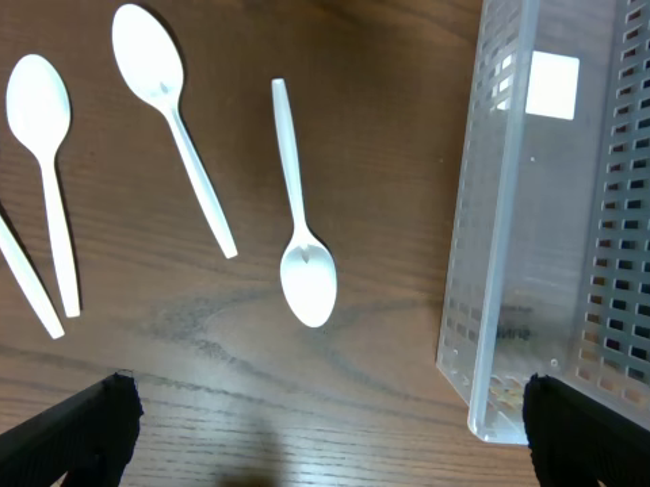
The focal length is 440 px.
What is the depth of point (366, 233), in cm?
30.7
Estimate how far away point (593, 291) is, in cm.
31.4
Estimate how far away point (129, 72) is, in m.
0.278
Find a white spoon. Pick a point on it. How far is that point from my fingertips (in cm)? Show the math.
Where the fingertips would meet: pixel (323, 400), depth ~ 9.5 cm
White spoon: pixel (35, 99), depth ~ 27.4 cm
Forward = object depth - fingertip depth = 27.4 - 9.5 = 17.9 cm
Right of the fingertips ~ -18.3 cm
Down from the fingertips ~ -12.5 cm
Total distance = sqrt(forward**2 + right**2 + down**2) = sqrt(17.9**2 + (-18.3)**2 + (-12.5)**2) = 28.5 cm
